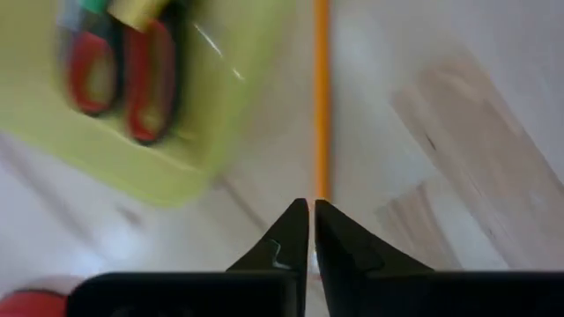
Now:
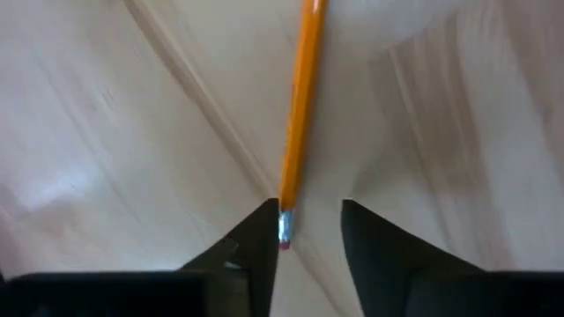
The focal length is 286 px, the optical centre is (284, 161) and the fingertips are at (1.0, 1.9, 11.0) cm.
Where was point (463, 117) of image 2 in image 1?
[440, 239]
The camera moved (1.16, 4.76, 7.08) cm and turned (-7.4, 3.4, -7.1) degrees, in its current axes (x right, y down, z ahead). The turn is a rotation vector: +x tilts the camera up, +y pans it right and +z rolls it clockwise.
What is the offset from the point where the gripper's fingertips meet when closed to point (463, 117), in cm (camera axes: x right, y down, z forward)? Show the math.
Match in image 1: (440, 239)
Lens distortion: small
With the camera's turn undone = (440, 239) rotated by (7.4, -3.4, 7.1) degrees = (407, 215)
Disparity in y = 215 - 117 = 98 px
Pixels from centre = 215 - 161 = 54 px
Depth = (focal length · move down - pixels from centre · move ahead) / disparity = (286 · 4.76 - 54 · 7.08) / 98 = (1361.36 - 382.32) / 98 = 979.04 / 98 = 10.0 cm
Right of the camera = (x - centre x) · depth / focal length = (463 - 284) · 10.0 / 286 = 6.3 cm
Down from the camera = (y - centre y) · depth / focal length = (117 - 161) · 10.0 / 286 = -1.5 cm
Offset = (right, down, depth) - fingertips = (6.3, -1.5, 10.0) - (1.0, 1.9, 11.0) = (5.3, -3.4, -1.0) cm
If I closed now, would that point be between the fingertips? no
